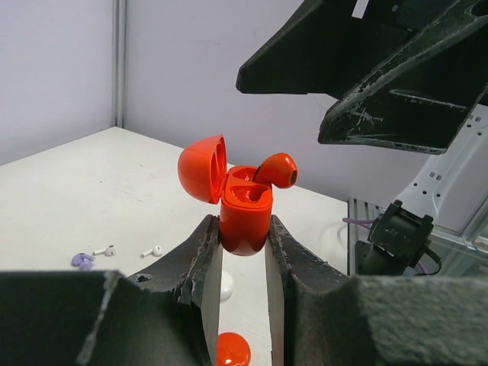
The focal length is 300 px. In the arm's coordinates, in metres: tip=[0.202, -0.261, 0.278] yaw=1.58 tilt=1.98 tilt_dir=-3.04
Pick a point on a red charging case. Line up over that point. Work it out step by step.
Red charging case: at (246, 205)
Spot straight below the gripper: (244, 222)
Gap right in the picture ≈ -0.004 m
Gap up in the picture ≈ -0.029 m, after correcting for the viewing angle (in raw pixels, the point is above the landing spot)
Picture right, in the arm's axes = (cos(yaw), sin(yaw)) = (cos(1.58), sin(1.58)) = (-0.009, 1.000)
Picture up, in the arm's axes = (-sin(yaw), cos(yaw)) = (-1.000, -0.009)
Move = gap right * picture right + gap up * picture up = -0.004 * (-0.009, 1.000) + (-0.029) * (-1.000, -0.009) = (0.029, -0.004) m
Goal = tip + move = (0.202, -0.261) + (0.029, -0.004) = (0.231, -0.265) m
Distance to move = sqrt(0.029^2 + (-0.004)^2) = 0.029 m
Already lined up (within 0.02 m)? 0.029 >= 0.02, so no
